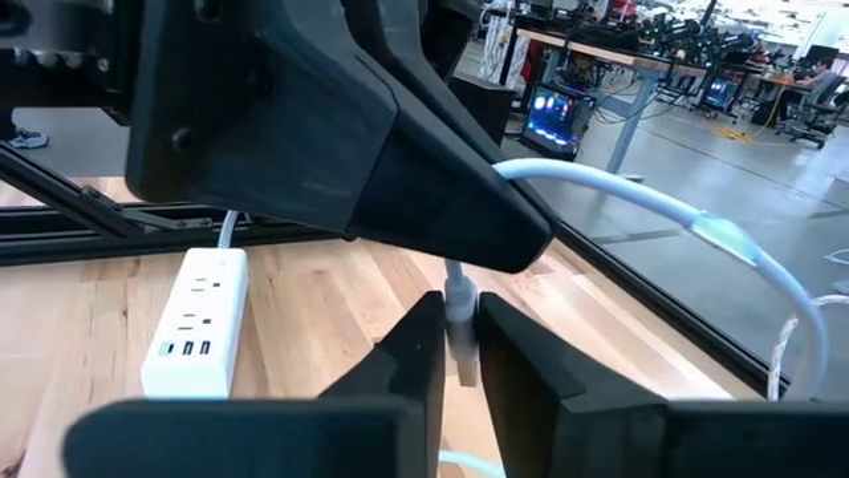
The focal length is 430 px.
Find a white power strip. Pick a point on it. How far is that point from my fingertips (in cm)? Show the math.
Where the fingertips would meet: at (464, 308), depth ~ 10.9 cm
White power strip: at (190, 360), depth ~ 26.6 cm
Ahead = object depth - fingertip depth = 26.6 - 10.9 = 15.7 cm
Right of the fingertips ~ -15.5 cm
Down from the fingertips ~ 5.9 cm
Straight-line distance = sqrt(ahead**2 + right**2 + down**2) = sqrt(15.7**2 + (-15.5)**2 + 5.9**2) = 22.8 cm
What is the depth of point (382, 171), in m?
0.084
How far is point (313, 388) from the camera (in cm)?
31.2
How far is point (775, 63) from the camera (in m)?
4.437
